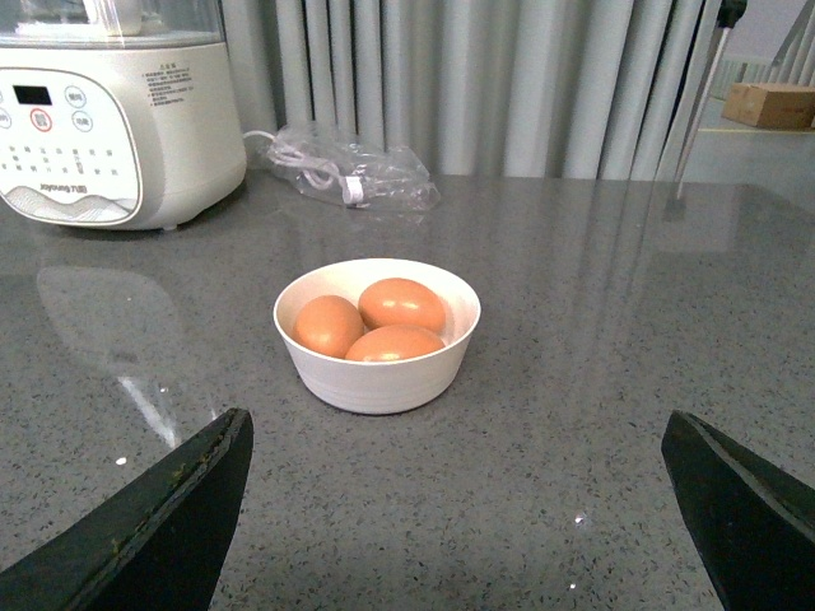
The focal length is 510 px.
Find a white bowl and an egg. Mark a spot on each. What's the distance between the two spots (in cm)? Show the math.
White bowl: at (395, 387), depth ≈ 25.9 cm
Egg: at (329, 325), depth ≈ 28.4 cm
Difference across the image ≈ 4.9 cm
Depth difference = 28.4 - 25.9 = 2.5 cm
Straight-line distance = sqrt(difference across the image^2 + depth difference^2) = sqrt(4.9^2 + 2.5^2) = 5.5 cm
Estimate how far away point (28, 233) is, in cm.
49.8
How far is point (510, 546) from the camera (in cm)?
21.3
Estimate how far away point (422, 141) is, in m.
0.703
